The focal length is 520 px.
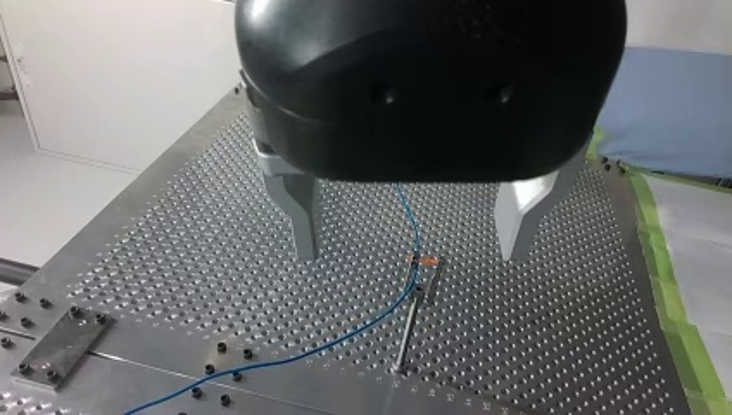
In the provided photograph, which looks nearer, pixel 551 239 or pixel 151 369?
pixel 151 369

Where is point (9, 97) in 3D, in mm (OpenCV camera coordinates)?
(-1489, -518, 2153)

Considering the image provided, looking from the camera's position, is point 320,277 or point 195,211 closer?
point 320,277

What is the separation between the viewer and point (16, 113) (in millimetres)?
2230

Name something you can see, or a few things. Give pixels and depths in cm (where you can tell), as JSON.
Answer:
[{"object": "thin post", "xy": [410, 322], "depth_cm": 55.2}, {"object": "orange clip", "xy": [427, 260]}]

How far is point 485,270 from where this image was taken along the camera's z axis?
2.453 feet

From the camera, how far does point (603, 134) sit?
115.1 centimetres

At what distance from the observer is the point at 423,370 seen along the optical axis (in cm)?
59.6

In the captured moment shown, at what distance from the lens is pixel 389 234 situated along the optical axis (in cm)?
78.7

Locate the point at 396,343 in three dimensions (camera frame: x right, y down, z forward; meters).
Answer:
(0.029, 0.141, 0.622)

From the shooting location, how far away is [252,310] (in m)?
0.63

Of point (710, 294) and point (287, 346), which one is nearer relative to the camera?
point (287, 346)

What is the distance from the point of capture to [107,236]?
0.70 metres

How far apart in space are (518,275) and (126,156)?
167.6 centimetres

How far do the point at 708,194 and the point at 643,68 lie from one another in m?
0.42

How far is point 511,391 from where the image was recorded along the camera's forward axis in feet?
1.93

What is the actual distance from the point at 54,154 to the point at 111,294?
1.69 meters

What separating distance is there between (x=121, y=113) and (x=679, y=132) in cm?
169.4
